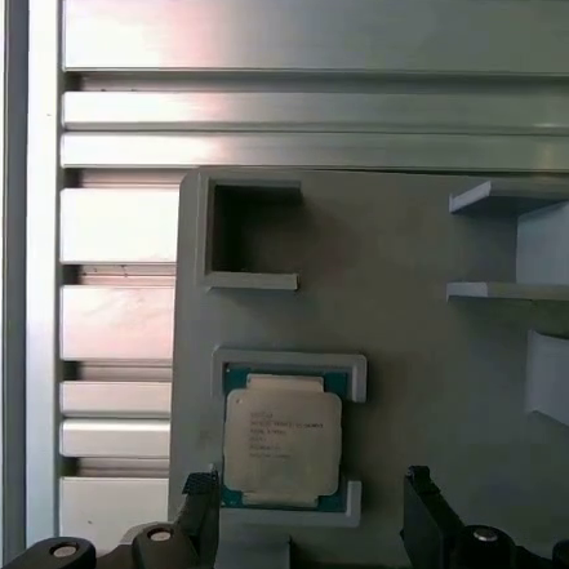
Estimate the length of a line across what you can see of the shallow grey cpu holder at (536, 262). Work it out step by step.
Real size ≈ 3.8 cm
Edge pixels: (516, 298), (519, 182)
Size in pixels = √((519 − 516)² + (298 − 182)²) = 116 px
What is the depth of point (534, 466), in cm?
20.4
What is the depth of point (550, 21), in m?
0.209
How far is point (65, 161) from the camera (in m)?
0.210
